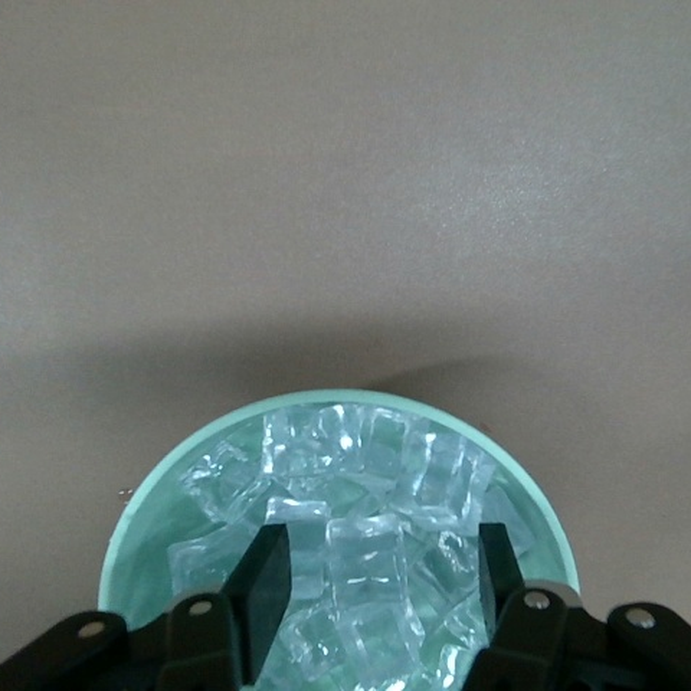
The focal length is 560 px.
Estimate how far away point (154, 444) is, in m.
0.204
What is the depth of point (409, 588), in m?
0.178
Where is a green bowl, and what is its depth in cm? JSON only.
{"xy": [161, 517], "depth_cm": 16.2}
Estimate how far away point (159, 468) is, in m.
0.151
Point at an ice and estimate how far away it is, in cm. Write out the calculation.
Position in the image: (497, 504)
Edges: (485, 494), (525, 552)
Span in pixels = √((525 − 485)² + (552 − 494)²) = 70 px
Physical span ≈ 2.1 cm
Distance = focal length × physical span / span in pixels = 560 × 2.1 / 70 = 16.8 cm
